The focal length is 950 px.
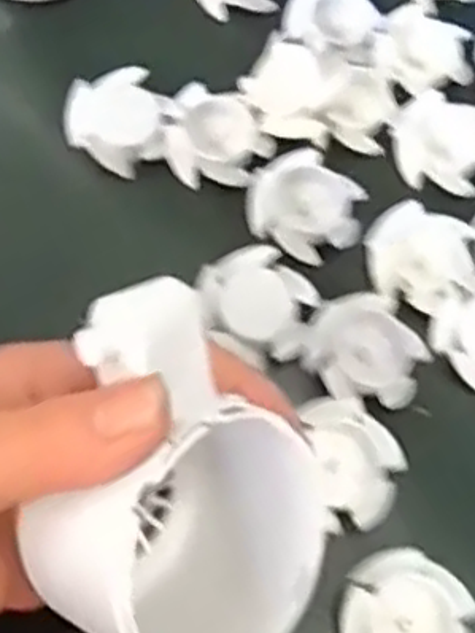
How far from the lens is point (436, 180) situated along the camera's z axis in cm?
36.7

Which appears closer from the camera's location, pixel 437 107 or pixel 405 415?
pixel 405 415

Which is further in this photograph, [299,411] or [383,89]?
[383,89]

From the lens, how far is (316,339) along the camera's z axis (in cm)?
33.8

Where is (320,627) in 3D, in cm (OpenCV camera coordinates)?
(2.7, 10.0, 32.6)

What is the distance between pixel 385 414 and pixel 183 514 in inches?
4.08

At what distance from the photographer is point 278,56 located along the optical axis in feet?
1.179

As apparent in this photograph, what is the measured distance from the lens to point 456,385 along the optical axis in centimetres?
34.8

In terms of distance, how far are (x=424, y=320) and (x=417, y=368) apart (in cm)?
2.0

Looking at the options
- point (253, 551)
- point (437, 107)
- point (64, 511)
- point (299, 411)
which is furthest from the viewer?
point (437, 107)

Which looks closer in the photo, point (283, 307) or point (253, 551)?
point (253, 551)

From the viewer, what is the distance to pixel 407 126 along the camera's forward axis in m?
0.370

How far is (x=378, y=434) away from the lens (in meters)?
0.325

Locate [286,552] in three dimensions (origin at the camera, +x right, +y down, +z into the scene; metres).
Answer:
(0.012, 0.057, 0.240)

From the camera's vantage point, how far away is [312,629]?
32.5 centimetres

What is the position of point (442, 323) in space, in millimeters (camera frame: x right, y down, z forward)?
(75, 2, 348)

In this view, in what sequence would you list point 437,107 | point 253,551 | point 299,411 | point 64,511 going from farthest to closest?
1. point 437,107
2. point 299,411
3. point 253,551
4. point 64,511

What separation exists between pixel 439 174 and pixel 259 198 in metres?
0.073

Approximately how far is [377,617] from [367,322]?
9.7 centimetres

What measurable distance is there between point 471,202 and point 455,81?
0.171 ft

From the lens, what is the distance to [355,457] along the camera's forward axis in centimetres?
33.4

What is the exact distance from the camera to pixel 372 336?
1.130 feet

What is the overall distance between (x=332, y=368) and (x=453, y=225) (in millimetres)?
78
